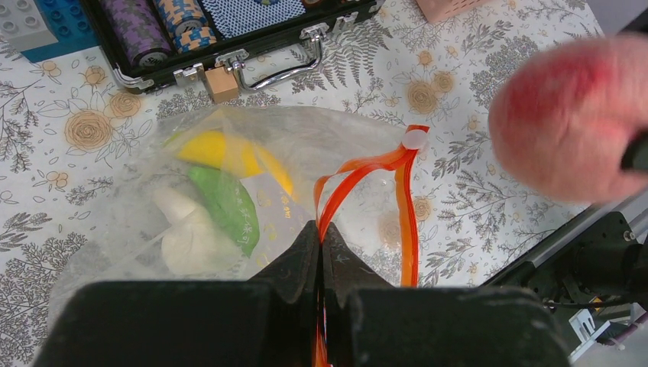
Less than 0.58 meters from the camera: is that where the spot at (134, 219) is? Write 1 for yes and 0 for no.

1

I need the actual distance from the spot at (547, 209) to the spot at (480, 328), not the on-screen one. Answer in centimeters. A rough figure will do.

Roughly 49 centimeters.

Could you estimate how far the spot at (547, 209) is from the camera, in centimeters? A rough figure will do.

About 43 centimeters from the camera.

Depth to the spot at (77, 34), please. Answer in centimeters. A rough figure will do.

It's roughly 30 centimeters from the lens.

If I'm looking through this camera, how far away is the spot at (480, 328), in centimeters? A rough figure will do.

3 centimeters from the camera.

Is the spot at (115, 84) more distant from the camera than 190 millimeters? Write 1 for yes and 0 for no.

1

